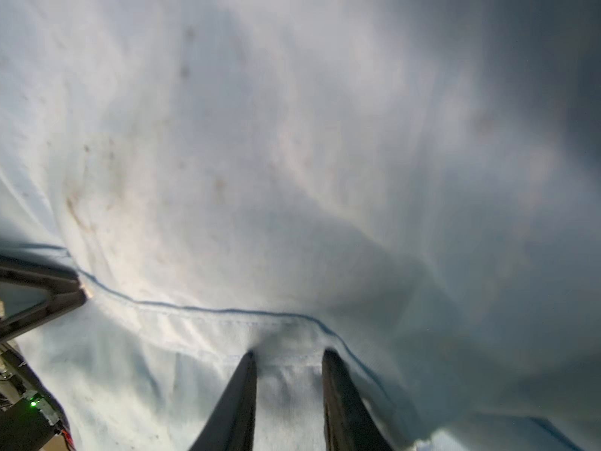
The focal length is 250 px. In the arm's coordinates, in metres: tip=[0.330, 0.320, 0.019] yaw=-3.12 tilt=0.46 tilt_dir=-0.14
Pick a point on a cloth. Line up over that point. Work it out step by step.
Cloth: pixel (180, 162)
Going straight down, the gripper lands at: (286, 361)
Error right in the image ≈ -0.026 m
Error up in the image ≈ 0.071 m
Image right, in the arm's axes = (cos(yaw), sin(yaw)) = (cos(-3.12), sin(-3.12)) = (-1.000, -0.022)
Image up, in the arm's axes = (-sin(yaw), cos(yaw)) = (0.022, -1.000)
Move = error right × image right + error up × image up = -0.026 × (-1.000, -0.022) + 0.071 × (0.022, -1.000) = (0.028, -0.070) m
New position = tip + move = (0.330, 0.320) + (0.028, -0.070) = (0.358, 0.250) m
Distance to move = √(0.028² + (-0.070)²) = 0.075 m
Lined up to begin with (within 0.02 m)? 0.075 ≥ 0.02, so no
